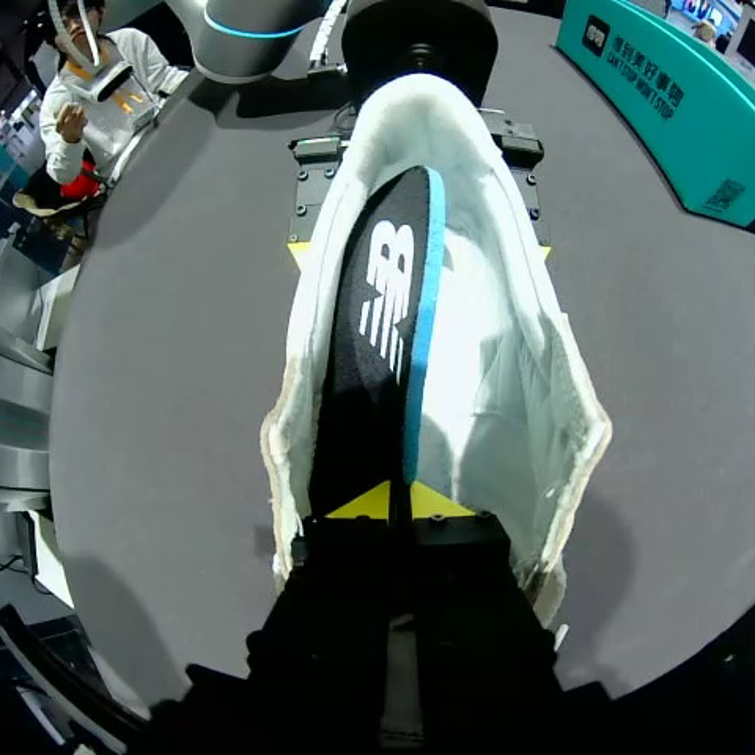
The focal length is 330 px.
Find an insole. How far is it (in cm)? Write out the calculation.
Location: (390, 266)
Opposite edges: (331, 336), (427, 348)
Size in pixels = sqrt((427 - 331)**2 + (348 - 336)**2) = 97 px
Real size ~ 3.1 cm
Distance from the camera = focal length * real size / size in pixels = 330 * 3.1 / 97 = 10.5 cm
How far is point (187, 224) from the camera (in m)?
0.217
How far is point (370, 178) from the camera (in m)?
0.104
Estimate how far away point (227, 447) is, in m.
0.169
